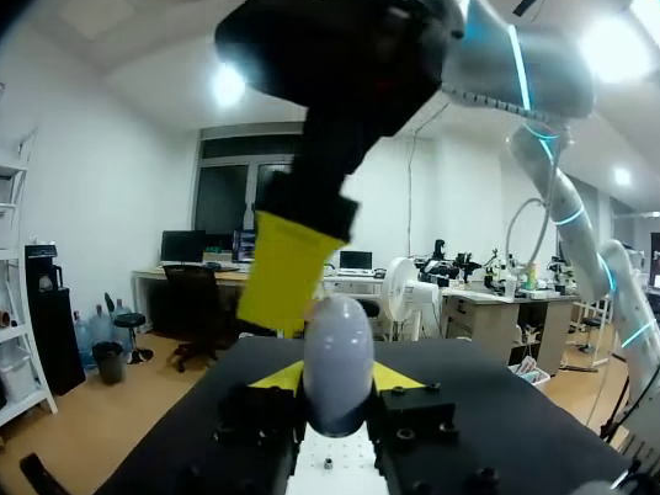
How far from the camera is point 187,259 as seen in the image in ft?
8.415

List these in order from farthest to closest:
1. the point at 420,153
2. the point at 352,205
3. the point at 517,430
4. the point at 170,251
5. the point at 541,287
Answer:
1. the point at 420,153
2. the point at 170,251
3. the point at 541,287
4. the point at 517,430
5. the point at 352,205

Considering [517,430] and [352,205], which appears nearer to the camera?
[352,205]

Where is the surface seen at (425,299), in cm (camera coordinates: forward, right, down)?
(117.2, 46.0, 24.8)

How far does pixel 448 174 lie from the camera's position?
108.02 inches

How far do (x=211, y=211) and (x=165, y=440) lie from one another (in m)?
3.248

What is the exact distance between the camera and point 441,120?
2.473 meters

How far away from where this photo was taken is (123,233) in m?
2.033

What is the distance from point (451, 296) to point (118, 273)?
2.957 meters

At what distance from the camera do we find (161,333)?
2.394 metres

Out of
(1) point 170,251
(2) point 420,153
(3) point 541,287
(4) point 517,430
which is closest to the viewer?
(4) point 517,430

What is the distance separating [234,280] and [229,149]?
192.9cm

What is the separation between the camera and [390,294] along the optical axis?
47.59 inches

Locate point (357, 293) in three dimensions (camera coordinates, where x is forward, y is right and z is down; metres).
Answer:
(2.434, 0.264, 0.439)

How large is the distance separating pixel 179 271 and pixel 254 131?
2.079 metres

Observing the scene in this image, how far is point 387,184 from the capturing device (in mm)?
2847

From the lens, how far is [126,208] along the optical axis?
6.699ft

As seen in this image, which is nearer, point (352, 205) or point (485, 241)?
point (352, 205)

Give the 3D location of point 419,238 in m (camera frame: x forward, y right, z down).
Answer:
(2.779, 0.994, -0.112)

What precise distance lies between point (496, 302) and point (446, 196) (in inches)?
67.84

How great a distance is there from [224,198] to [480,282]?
3.056 meters

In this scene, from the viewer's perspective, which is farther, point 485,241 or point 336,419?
point 485,241

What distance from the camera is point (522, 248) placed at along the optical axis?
99.00 inches
